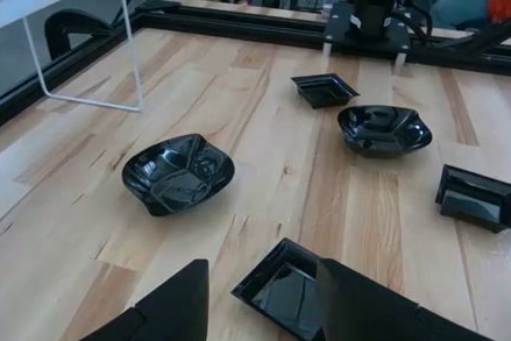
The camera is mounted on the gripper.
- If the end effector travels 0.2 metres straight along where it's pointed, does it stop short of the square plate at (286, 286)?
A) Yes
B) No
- B
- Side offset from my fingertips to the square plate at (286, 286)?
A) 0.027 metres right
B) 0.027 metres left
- A
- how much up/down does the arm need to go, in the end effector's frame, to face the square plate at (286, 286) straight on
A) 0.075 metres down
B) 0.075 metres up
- A
